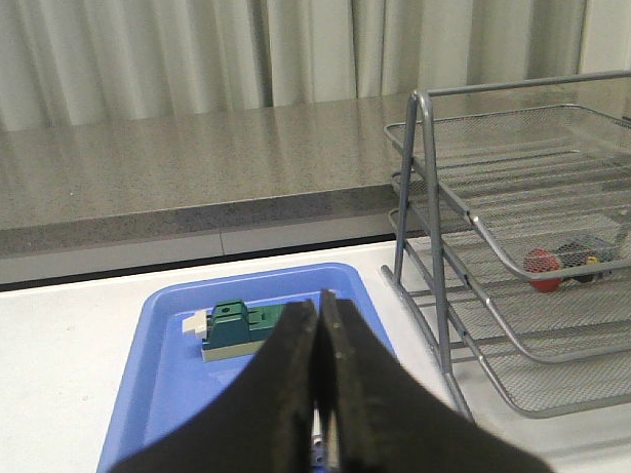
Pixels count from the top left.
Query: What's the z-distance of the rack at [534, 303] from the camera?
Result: 57.6 centimetres
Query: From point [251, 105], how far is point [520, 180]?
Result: 78.3 centimetres
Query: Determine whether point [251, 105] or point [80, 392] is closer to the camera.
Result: Point [80, 392]
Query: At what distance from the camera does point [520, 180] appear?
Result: 57.5 centimetres
